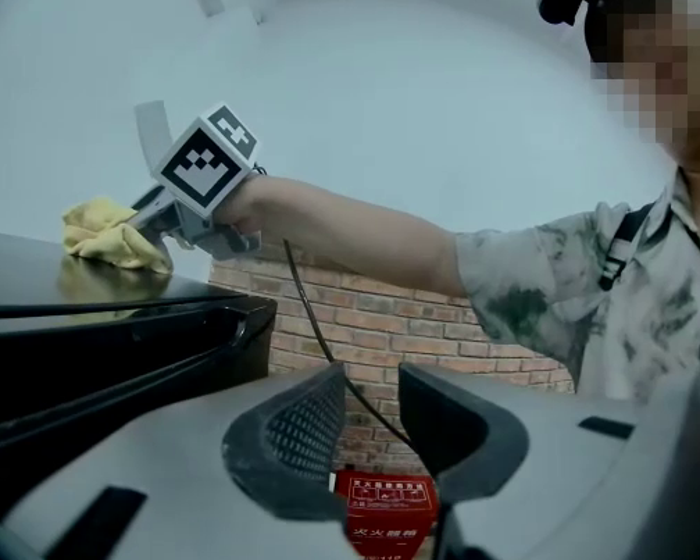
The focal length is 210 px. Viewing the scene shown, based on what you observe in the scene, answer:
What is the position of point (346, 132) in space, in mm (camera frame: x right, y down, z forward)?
(-20, -440, 541)

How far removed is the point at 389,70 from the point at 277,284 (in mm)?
876

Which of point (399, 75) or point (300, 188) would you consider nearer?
point (300, 188)

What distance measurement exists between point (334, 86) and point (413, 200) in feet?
1.610

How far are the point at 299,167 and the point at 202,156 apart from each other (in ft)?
1.519

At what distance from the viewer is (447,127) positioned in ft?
1.740

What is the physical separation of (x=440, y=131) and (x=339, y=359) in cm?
83.5

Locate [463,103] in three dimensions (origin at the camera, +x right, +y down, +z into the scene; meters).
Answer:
(0.391, -0.624, 0.524)

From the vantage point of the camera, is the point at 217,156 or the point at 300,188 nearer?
the point at 217,156

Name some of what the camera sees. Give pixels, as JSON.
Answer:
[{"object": "cloth", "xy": [110, 234]}]

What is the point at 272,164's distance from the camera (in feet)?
1.798

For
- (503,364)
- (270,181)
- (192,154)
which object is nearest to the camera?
(192,154)

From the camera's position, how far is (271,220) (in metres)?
0.231

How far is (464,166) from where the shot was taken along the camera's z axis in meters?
0.534

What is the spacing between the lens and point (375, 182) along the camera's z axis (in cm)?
54.3

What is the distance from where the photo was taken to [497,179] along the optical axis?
530 millimetres

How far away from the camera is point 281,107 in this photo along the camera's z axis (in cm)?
54.4

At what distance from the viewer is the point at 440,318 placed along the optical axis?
692 mm
